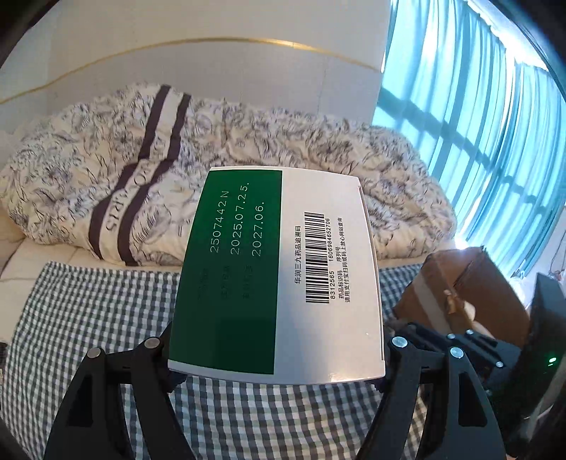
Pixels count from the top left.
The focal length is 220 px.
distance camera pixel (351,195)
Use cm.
9.0 cm
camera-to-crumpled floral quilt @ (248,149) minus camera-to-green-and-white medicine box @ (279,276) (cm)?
52.2 cm
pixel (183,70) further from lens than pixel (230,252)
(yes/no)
yes
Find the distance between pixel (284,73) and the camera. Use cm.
80.3 cm
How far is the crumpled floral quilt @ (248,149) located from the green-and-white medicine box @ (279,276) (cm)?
59.9 cm
